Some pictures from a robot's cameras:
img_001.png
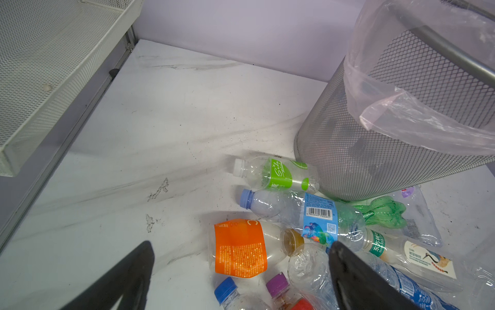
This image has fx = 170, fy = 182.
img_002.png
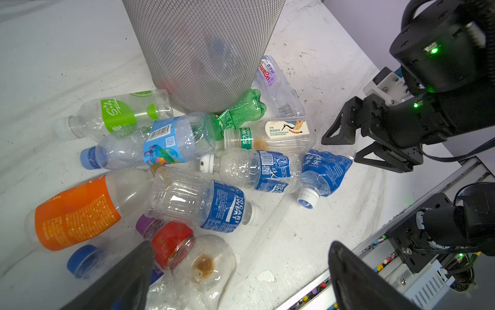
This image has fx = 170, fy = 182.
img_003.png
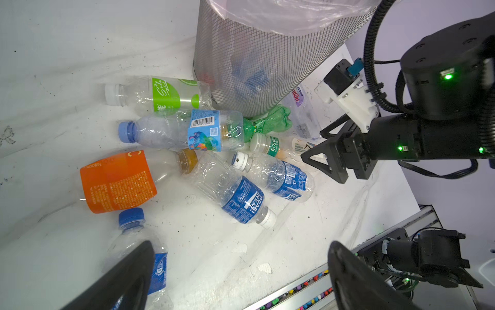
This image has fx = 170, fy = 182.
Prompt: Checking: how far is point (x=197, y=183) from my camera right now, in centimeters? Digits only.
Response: 28.1

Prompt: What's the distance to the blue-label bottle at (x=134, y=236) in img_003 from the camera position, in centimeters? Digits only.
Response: 25.1

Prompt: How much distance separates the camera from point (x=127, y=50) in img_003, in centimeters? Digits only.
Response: 34.2

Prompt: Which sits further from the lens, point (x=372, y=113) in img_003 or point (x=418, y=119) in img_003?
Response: point (x=372, y=113) in img_003

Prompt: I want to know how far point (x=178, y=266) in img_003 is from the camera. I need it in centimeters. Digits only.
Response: 26.5

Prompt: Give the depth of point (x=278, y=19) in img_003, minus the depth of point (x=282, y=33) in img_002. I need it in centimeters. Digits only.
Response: -34.8

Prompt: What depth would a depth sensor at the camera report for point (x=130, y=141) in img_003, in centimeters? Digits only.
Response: 27.8

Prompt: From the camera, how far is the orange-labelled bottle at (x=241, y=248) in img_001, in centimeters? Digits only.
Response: 25.6

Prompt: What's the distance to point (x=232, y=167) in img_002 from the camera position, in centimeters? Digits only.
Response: 27.1

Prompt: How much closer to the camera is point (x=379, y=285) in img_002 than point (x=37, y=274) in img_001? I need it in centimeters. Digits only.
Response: 17.1

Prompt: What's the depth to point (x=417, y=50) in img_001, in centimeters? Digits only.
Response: 16.9

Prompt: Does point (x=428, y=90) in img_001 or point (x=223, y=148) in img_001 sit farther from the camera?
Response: point (x=223, y=148) in img_001

